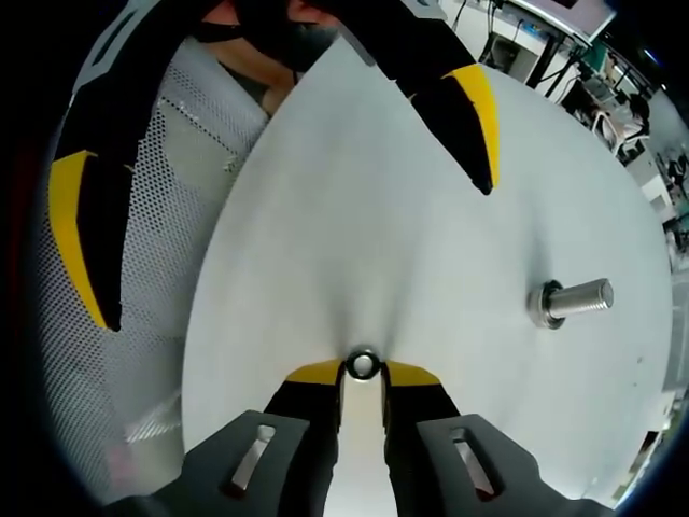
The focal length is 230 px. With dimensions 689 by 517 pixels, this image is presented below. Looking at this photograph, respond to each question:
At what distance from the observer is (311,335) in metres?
0.124

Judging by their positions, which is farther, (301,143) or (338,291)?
(301,143)

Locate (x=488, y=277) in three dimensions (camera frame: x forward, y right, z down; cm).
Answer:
(13.2, 9.0, 1.0)

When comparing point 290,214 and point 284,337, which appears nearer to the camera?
point 284,337

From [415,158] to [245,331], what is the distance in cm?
16.8

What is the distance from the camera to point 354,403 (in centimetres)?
11.4

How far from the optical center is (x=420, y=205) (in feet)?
0.478

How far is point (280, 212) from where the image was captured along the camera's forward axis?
0.145 meters

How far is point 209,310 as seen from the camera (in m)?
0.128

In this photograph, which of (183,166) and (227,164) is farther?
(227,164)

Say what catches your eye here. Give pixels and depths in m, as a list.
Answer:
- washer [364,365]: 0.119 m

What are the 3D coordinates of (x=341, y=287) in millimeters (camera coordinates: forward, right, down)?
(132, -6, 14)

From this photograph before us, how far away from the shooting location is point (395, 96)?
17.9cm

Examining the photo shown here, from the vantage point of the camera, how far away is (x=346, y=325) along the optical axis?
0.413 ft

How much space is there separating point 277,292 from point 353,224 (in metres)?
0.063

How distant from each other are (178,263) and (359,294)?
0.154 metres

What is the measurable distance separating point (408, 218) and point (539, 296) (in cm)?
10.7

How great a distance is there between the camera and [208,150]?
142 millimetres
